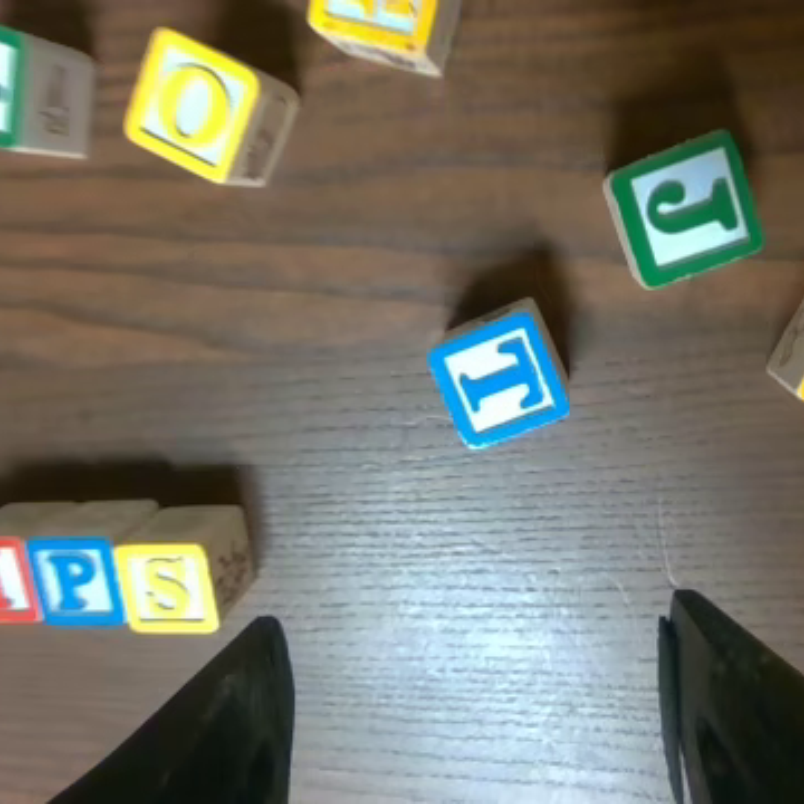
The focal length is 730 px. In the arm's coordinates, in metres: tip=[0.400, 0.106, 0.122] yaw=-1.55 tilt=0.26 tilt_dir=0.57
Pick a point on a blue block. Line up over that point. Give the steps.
Blue block: at (494, 360)
Spot straight below the gripper: (509, 451)
Gap right in the picture ≈ -0.004 m
Gap up in the picture ≈ 0.025 m
Picture right, in the arm's axes = (cos(yaw), sin(yaw)) = (cos(-1.55), sin(-1.55)) = (0.021, -1.000)
Picture up, in the arm's axes = (-sin(yaw), cos(yaw)) = (1.000, 0.021)
Move = gap right × picture right + gap up × picture up = -0.004 × (0.021, -1.000) + 0.025 × (1.000, 0.021) = (0.025, 0.005) m
New position = tip + move = (0.400, 0.106) + (0.025, 0.005) = (0.425, 0.111) m
Length of the move = √(0.025² + 0.005²) = 0.025 m
Lined up before the move (within 0.02 m)? 0.025 ≥ 0.02, so no
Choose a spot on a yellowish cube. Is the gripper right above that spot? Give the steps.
Yellowish cube: at (211, 112)
Spot straight below the gripper: (509, 451)
Gap right in the picture ≈ -0.077 m
Gap up in the picture ≈ 0.088 m
Picture right, in the arm's axes = (cos(yaw), sin(yaw)) = (cos(-1.55), sin(-1.55)) = (0.021, -1.000)
Picture up, in the arm's axes = (-sin(yaw), cos(yaw)) = (1.000, 0.021)
Move = gap right × picture right + gap up × picture up = -0.077 × (0.021, -1.000) + 0.088 × (1.000, 0.021) = (0.086, 0.079) m
New position = tip + move = (0.400, 0.106) + (0.086, 0.079) = (0.486, 0.185) m
Length of the move = √(0.086² + 0.079²) = 0.117 m
Lined up (within 0.02 m)? 0.117 ≥ 0.02, so no
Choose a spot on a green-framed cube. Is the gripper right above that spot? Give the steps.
Green-framed cube: at (677, 197)
Spot straight below the gripper: (509, 451)
Gap right in the picture ≈ 0.039 m
Gap up in the picture ≈ 0.066 m
Picture right, in the arm's axes = (cos(yaw), sin(yaw)) = (cos(-1.55), sin(-1.55)) = (0.021, -1.000)
Picture up, in the arm's axes = (-sin(yaw), cos(yaw)) = (1.000, 0.021)
Move = gap right × picture right + gap up × picture up = 0.039 × (0.021, -1.000) + 0.066 × (1.000, 0.021) = (0.067, -0.038) m
New position = tip + move = (0.400, 0.106) + (0.067, -0.038) = (0.467, 0.068) m
Length of the move = √(0.067² + (-0.038)²) = 0.077 m
Lined up (within 0.02 m)? 0.077 ≥ 0.02, so no
